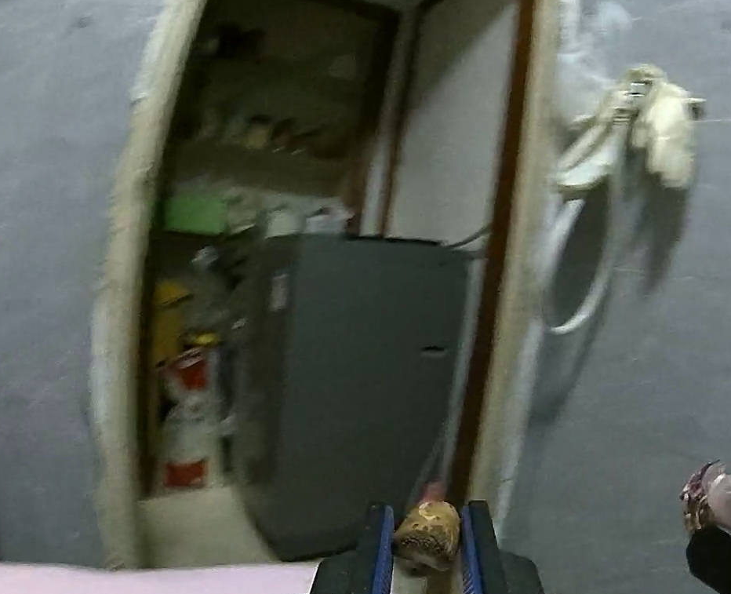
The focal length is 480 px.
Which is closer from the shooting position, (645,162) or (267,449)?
(645,162)

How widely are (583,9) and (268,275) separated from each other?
1045 mm

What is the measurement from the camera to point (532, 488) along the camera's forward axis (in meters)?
0.929

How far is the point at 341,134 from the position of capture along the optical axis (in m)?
2.073

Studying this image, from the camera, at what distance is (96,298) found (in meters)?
0.616

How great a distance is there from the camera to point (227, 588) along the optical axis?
12.89 inches

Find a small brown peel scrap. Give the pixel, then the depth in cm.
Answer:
(429,530), 11.0 cm

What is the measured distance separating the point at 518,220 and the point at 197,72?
1.581m

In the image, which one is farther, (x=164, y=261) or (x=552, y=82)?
(x=164, y=261)

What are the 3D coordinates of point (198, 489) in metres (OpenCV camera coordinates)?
(-0.600, 0.639, 1.512)

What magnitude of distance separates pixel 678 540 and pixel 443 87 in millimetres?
1611

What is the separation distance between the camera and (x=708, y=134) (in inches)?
26.16

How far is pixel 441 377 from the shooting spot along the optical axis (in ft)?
4.236

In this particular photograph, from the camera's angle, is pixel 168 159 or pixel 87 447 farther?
pixel 168 159

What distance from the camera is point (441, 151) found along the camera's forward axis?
162.1cm

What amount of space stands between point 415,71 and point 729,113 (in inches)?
58.94

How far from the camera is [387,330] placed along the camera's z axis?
1209 mm

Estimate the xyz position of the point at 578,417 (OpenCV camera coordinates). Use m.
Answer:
(0.426, 0.231, 0.873)
